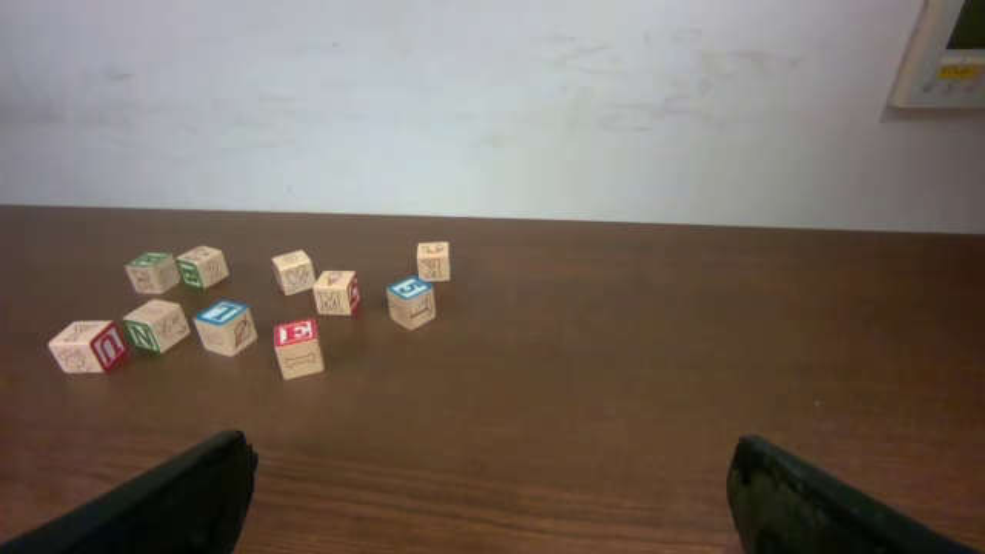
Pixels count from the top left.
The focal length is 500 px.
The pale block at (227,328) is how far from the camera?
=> around 388 mm
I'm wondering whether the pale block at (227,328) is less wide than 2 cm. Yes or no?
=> no
